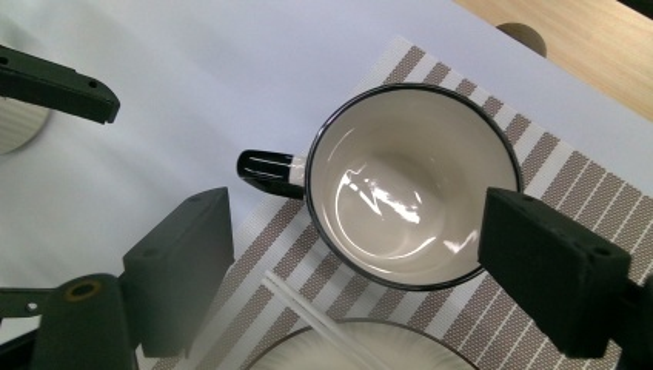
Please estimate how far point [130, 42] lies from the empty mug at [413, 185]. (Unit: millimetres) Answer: Around 253 millimetres.
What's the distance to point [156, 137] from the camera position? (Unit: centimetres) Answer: Around 25.4 centimetres.
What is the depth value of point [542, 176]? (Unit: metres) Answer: Around 0.230 metres.
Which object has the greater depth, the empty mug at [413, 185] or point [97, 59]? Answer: Point [97, 59].
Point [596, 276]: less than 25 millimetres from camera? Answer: No.
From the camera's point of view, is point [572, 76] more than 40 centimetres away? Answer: No.
